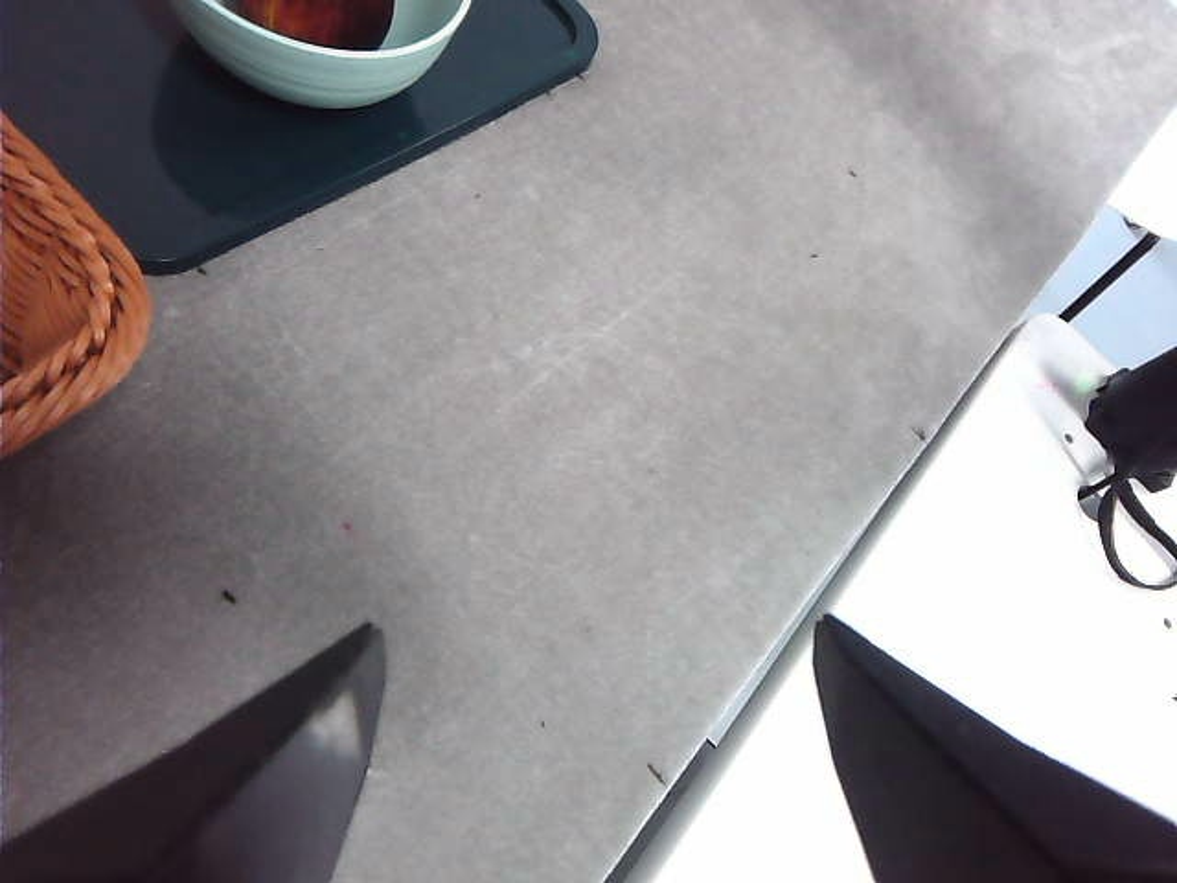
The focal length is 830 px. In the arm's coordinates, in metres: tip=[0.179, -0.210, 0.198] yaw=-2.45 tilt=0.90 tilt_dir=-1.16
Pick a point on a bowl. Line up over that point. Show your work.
Bowl: at (297, 72)
Spot straight below the gripper: (423, 782)
Offset right in the image: about -0.078 m
Offset up in the image: about 0.233 m
Image right, in the arm's axes = (cos(yaw), sin(yaw)) = (cos(-2.45), sin(-2.45)) = (-0.770, -0.638)
Image up, in the arm's axes = (-sin(yaw), cos(yaw)) = (0.638, -0.770)
Move = offset right * image right + offset up * image up = -0.078 * (-0.770, -0.638) + 0.233 * (0.638, -0.770) = (0.209, -0.130) m
Target = tip + move = (0.179, -0.210) + (0.209, -0.130) = (0.388, -0.340) m
Distance to move = sqrt(0.209^2 + (-0.130)^2) = 0.246 m
Lined up before the move (within 0.02 m)? 0.246 >= 0.02, so no
